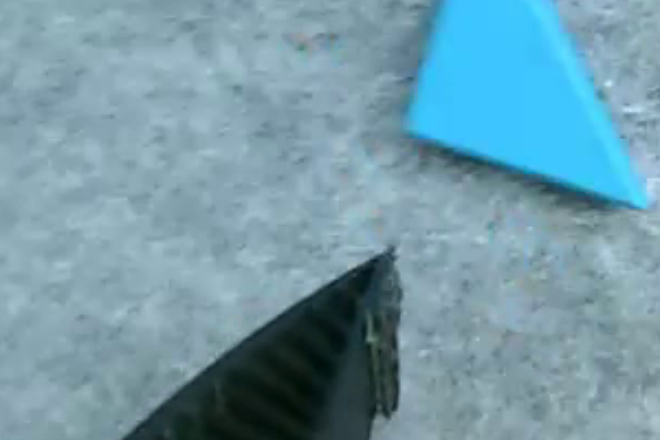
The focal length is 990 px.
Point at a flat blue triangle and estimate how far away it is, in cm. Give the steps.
Pixel: (513, 62)
Opposite edges: (405, 122), (569, 38)
Size in pixels = √((569 - 405)² + (122 - 38)²) = 184 px
Actual size ≈ 2.4 cm
Depth = focal length · actual size / size in pixels = 990 · 2.4 / 184 = 12.9 cm
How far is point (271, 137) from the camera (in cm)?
13.6
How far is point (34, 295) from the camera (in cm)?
14.7
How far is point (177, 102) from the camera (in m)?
0.135
